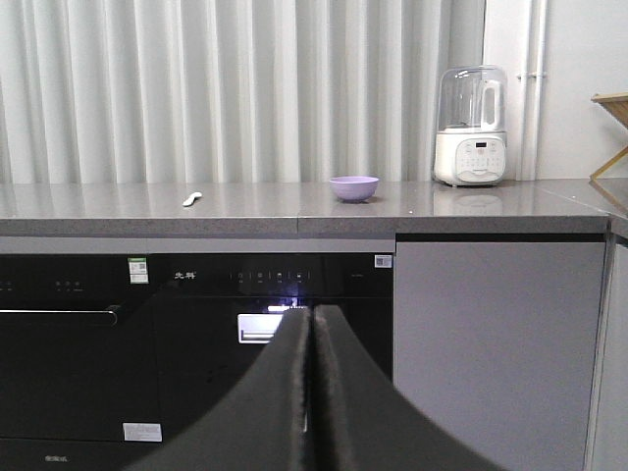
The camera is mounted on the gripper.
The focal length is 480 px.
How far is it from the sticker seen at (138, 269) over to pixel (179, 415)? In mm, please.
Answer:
Roughly 397 mm in a straight line.
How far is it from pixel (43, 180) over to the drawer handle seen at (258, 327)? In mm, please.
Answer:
Roughly 1193 mm in a straight line.
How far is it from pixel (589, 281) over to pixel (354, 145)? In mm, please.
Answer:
Roughly 876 mm in a straight line.
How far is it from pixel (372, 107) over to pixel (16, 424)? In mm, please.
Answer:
Roughly 1406 mm in a straight line.
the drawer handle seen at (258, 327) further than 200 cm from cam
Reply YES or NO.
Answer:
NO
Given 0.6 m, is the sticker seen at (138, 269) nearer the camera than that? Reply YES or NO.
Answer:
NO
